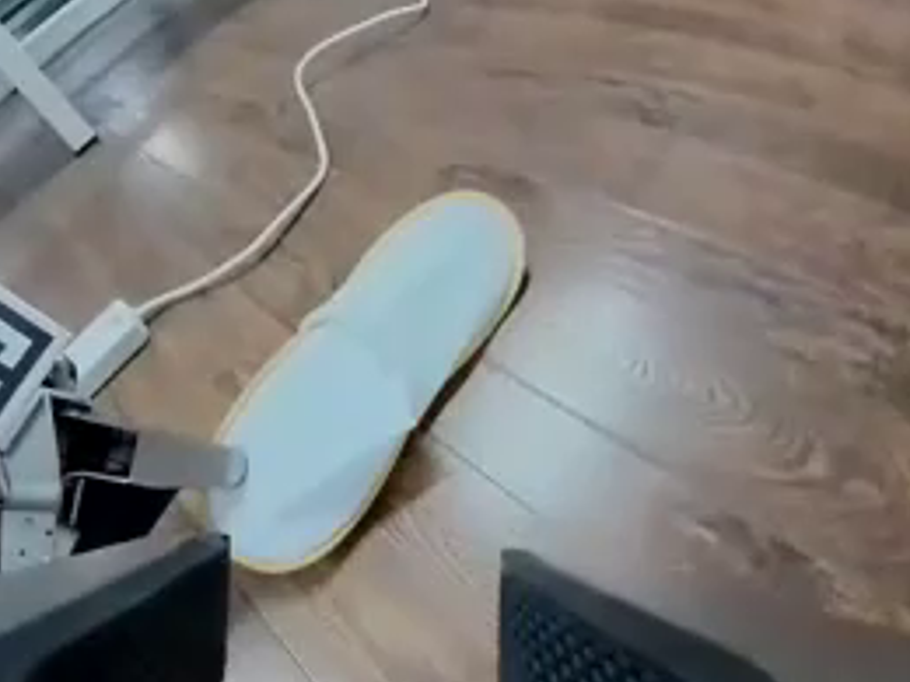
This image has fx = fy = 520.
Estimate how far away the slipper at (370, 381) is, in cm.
35.8
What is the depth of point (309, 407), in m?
0.34
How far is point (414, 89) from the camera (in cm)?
61.2
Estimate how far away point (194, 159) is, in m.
0.71
